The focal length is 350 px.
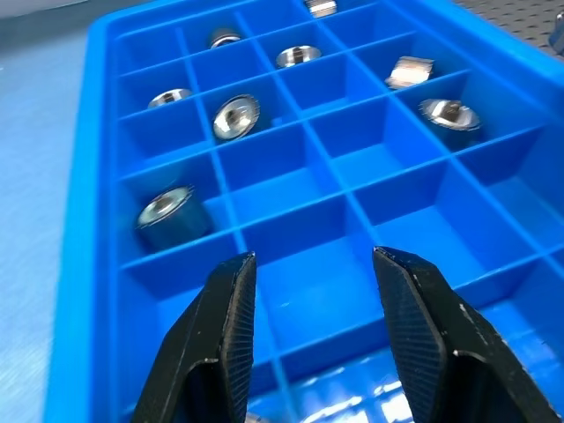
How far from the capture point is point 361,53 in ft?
0.748

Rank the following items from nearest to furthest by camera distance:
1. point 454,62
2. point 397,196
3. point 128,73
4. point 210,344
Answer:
point 210,344 → point 397,196 → point 454,62 → point 128,73

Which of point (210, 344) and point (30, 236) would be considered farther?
point (30, 236)

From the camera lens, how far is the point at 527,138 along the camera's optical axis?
0.164 metres

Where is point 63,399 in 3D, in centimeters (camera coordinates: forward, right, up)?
(9.4, -6.0, -5.1)

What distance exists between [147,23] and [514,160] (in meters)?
0.284

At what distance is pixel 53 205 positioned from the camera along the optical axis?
0.791 ft

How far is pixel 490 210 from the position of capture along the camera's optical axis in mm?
142

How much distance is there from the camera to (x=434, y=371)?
6.6 centimetres

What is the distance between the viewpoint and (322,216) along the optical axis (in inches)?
6.35

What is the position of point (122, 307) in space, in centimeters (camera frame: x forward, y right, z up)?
(12.8, -5.9, -3.5)

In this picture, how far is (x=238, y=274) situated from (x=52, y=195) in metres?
0.224

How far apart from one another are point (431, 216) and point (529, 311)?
0.059m

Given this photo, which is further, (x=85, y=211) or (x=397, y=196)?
(x=397, y=196)

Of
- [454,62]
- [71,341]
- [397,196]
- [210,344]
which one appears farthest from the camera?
[454,62]

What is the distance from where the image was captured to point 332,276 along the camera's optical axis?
16.7 cm

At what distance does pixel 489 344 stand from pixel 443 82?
171mm

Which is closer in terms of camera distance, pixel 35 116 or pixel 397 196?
pixel 397 196

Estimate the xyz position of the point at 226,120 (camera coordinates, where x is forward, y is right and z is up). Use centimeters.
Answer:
(21.2, -3.4, 5.7)

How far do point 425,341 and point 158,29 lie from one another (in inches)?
12.13

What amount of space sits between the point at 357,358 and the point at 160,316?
0.290 feet

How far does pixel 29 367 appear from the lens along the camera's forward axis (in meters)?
0.175

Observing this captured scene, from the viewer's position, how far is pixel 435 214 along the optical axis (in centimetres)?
17.7
